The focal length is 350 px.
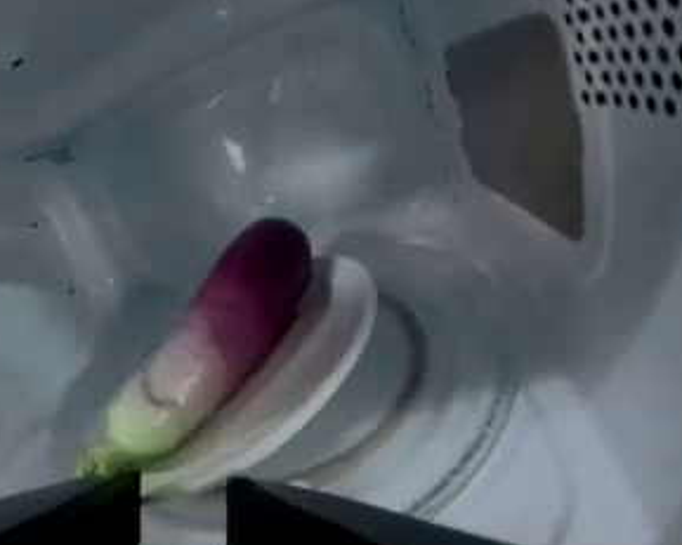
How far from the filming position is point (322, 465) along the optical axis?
12.1cm

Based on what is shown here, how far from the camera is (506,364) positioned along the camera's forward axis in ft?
0.473

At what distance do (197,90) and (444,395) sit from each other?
0.261m

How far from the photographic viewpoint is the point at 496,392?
13.4cm

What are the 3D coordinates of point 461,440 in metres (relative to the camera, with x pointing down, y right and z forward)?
(0.055, 0.044, 0.122)

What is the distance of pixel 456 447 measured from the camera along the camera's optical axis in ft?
0.393

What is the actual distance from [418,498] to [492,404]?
4.4cm

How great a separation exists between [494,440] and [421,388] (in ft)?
0.121

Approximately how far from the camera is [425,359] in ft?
0.532

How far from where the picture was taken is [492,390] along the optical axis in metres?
0.136

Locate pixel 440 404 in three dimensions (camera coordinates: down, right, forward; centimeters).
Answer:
(4.8, 4.0, 13.8)

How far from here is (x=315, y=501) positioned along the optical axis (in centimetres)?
7.3

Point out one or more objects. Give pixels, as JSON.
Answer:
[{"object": "eggplant", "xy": [225, 331]}, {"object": "turntable plate", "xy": [350, 331]}]

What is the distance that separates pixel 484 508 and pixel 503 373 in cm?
5.4

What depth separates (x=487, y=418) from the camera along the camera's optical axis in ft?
0.414
